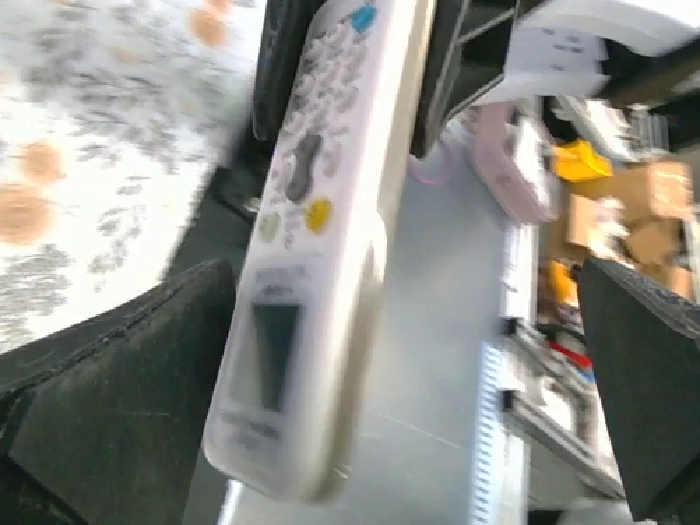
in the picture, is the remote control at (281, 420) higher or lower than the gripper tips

lower

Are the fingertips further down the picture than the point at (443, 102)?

yes

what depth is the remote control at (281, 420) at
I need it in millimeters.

114 millimetres

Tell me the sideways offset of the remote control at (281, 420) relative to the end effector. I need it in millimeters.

24 millimetres to the left

